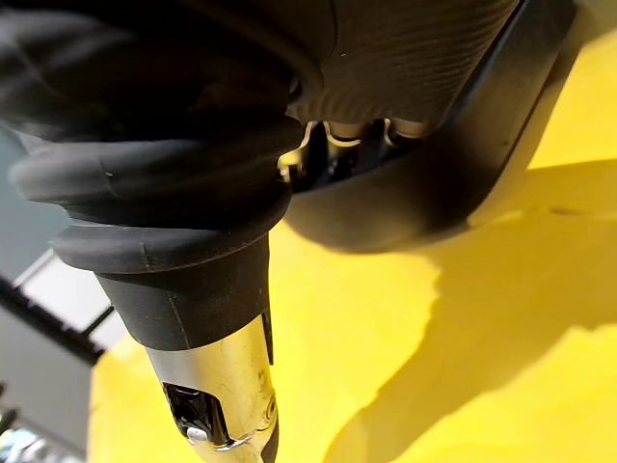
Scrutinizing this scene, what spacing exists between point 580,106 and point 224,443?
0.220 metres

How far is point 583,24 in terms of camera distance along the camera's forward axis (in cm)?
17.8

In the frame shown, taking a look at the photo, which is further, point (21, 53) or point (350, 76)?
point (350, 76)

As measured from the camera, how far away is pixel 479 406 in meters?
0.104

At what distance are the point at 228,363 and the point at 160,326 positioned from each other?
0.019 m

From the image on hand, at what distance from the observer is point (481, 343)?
0.116m

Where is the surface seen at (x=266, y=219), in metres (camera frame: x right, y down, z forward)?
(-0.007, -0.005, 0.061)

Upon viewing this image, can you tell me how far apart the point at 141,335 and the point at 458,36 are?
0.097m

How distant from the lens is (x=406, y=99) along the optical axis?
0.265ft

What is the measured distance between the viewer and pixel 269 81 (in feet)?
0.175

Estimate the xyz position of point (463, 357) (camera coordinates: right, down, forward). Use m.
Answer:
(0.065, 0.046, 0.117)

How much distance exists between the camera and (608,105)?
5.42 inches

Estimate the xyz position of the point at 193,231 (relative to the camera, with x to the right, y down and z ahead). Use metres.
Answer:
(-0.020, -0.002, 0.054)

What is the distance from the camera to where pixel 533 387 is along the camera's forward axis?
9.7 centimetres

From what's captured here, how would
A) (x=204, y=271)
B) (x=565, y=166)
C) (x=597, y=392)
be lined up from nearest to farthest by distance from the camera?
(x=204, y=271) → (x=597, y=392) → (x=565, y=166)

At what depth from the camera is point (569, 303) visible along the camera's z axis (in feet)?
0.342

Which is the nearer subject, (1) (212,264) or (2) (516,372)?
(1) (212,264)

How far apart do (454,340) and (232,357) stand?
9.7cm

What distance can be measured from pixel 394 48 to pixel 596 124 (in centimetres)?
14.4

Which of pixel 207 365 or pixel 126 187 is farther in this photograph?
pixel 207 365

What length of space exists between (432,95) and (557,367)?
9.7cm

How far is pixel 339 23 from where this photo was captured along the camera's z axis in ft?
0.173

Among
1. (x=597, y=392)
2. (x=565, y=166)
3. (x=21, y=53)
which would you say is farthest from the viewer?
(x=565, y=166)
